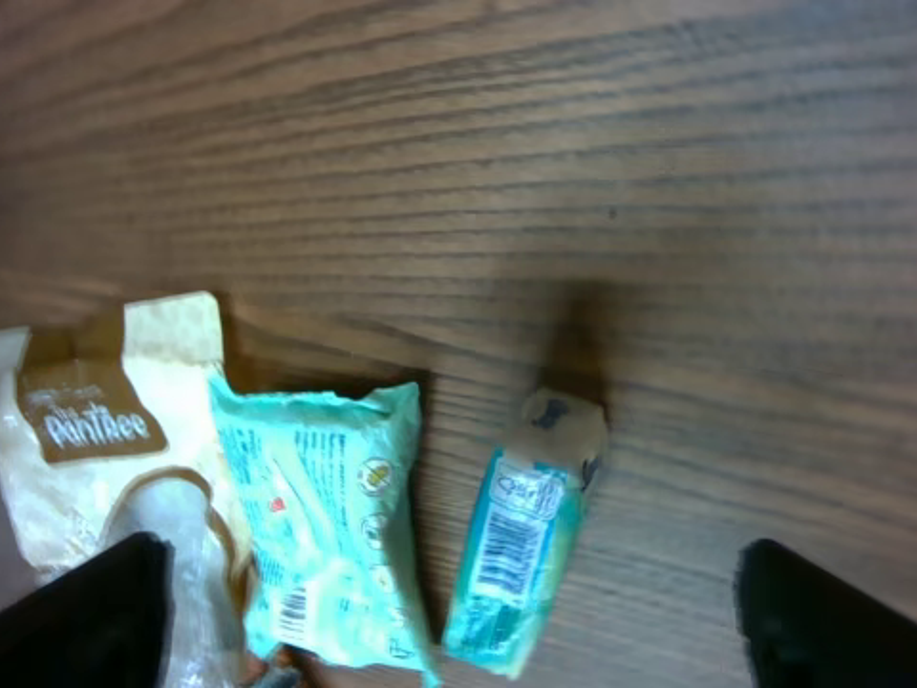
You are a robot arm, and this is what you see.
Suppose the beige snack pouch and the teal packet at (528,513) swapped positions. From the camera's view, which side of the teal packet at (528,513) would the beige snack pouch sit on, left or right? right
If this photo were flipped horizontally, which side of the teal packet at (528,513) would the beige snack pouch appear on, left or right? right
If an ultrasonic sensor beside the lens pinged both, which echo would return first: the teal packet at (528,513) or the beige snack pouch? the teal packet
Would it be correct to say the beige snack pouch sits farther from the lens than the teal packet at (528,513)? yes
